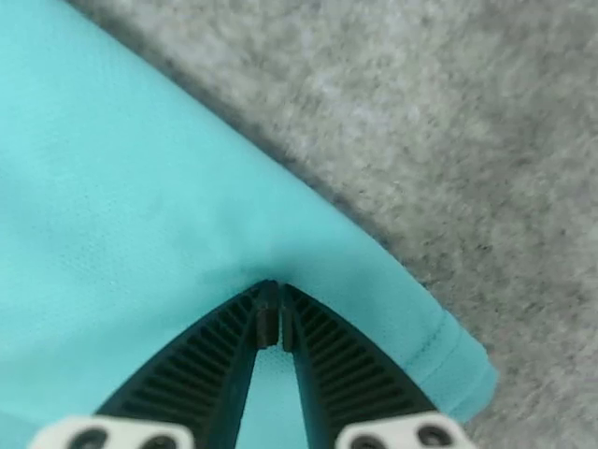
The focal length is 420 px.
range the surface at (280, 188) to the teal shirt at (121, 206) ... 4.0 centimeters
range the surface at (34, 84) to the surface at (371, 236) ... 9.3 centimeters
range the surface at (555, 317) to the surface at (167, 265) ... 12.5 centimeters
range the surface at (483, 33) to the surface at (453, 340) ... 8.7 centimeters
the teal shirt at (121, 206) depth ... 10.7 centimeters
